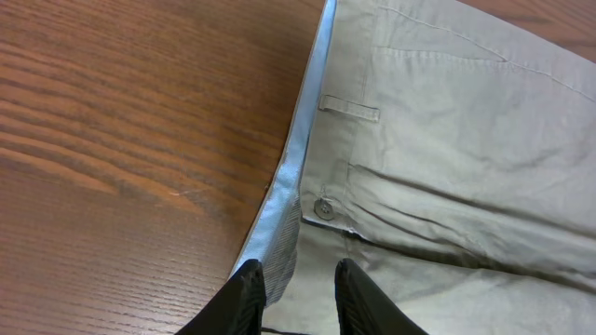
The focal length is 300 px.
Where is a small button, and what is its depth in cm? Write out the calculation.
Location: (323, 208)
Opposite edges: (315, 201), (332, 218)
Span in the image = √((332 - 315)² + (218 - 201)²) = 24 px
True span ≈ 1.8 cm
Distance = focal length × true span / span in the image = 300 × 1.8 / 24 = 22.5 cm
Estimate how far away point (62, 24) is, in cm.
21.3
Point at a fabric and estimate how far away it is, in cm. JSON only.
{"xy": [450, 166], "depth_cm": 26.5}
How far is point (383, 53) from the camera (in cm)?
26.8
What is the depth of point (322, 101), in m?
0.247
